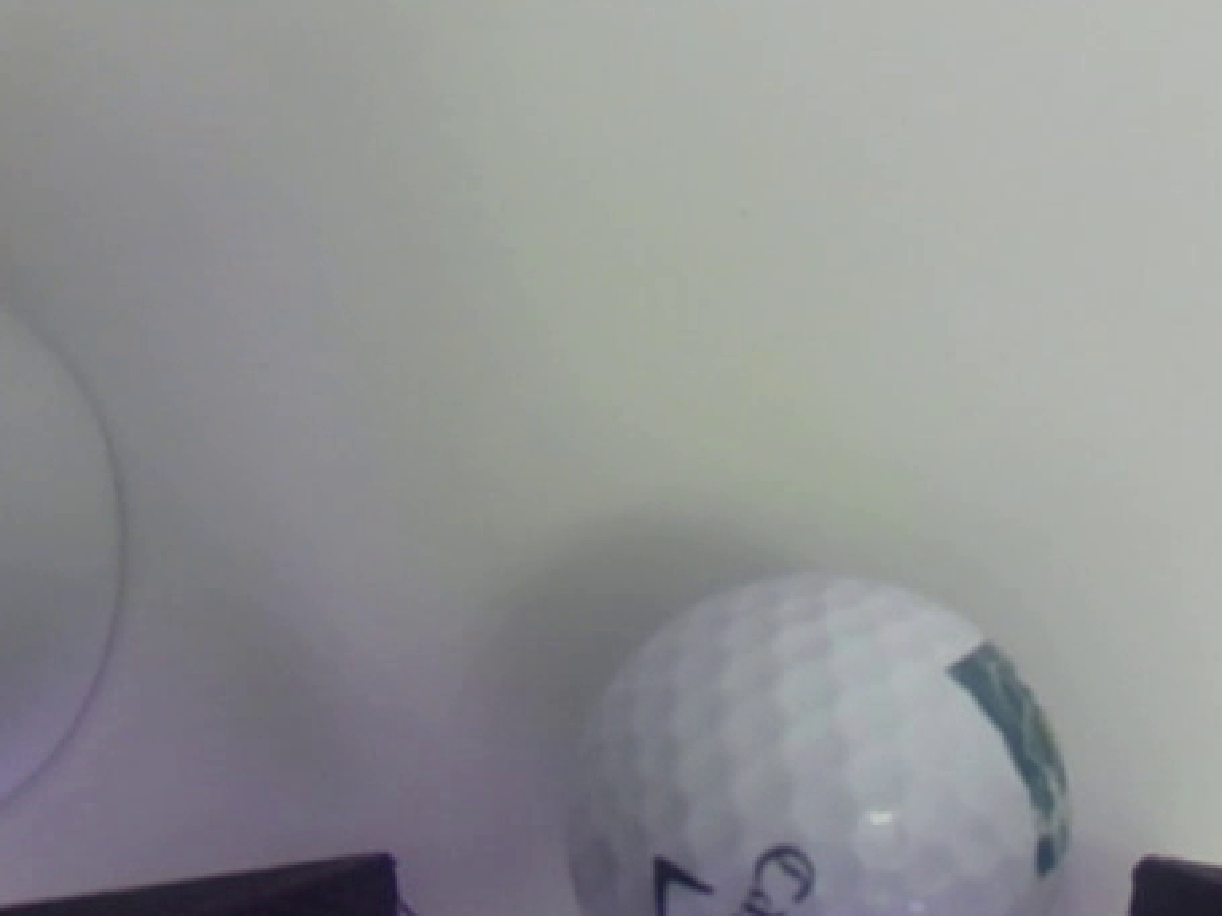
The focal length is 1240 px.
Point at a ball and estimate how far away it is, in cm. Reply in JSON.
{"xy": [815, 823], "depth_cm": 9.2}
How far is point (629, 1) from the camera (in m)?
0.142
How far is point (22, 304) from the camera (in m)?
0.135
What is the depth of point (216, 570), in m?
0.130
